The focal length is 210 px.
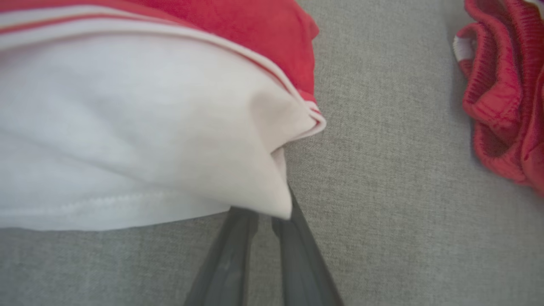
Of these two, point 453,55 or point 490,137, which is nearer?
point 490,137

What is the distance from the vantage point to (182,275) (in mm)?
92

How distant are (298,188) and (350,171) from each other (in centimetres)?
3.1

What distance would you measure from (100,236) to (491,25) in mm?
245

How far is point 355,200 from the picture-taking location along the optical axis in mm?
110

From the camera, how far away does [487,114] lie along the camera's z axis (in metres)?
0.113

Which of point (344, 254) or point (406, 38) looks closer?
point (344, 254)

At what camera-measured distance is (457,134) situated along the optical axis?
0.129 meters

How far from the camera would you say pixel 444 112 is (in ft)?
0.430

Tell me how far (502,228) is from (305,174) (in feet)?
0.438

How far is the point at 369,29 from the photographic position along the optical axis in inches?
5.27

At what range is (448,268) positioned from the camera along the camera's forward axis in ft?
0.370

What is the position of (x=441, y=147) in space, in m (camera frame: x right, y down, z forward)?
(0.103, -0.013, 0.125)

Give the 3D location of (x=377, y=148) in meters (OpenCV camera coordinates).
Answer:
(0.059, -0.012, 0.117)

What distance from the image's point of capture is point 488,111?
0.112 meters

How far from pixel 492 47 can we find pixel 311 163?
0.136 metres

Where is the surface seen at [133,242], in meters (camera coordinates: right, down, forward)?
(-0.062, 0.033, 0.091)

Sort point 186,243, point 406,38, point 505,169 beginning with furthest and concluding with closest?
point 406,38
point 505,169
point 186,243

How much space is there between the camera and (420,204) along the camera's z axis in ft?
0.379

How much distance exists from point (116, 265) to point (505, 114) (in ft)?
0.695

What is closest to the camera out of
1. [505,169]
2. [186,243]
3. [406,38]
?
[186,243]

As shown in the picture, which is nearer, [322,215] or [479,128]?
[322,215]

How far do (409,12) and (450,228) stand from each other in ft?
0.498
